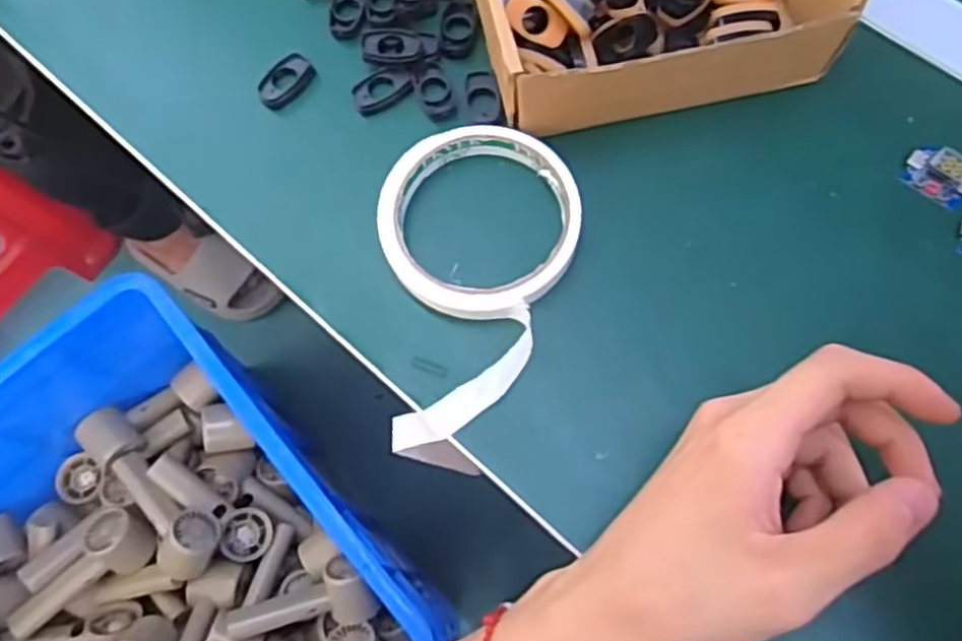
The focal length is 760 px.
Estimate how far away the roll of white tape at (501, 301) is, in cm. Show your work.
Edge pixels: (510, 127), (400, 455)
Actual size ≈ 15.7 cm
Apparent size = √((510 − 400)² + (455 − 127)²) = 346 px
Distance = focal length × actual size / apparent size = 760 × 15.7 / 346 = 34.5 cm
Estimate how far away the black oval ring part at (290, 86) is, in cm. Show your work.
Edge pixels: (261, 103), (309, 60)
Actual size ≈ 3.4 cm
Apparent size = √((309 − 261)² + (103 − 60)²) = 64 px
Distance = focal length × actual size / apparent size = 760 × 3.4 / 64 = 40.4 cm
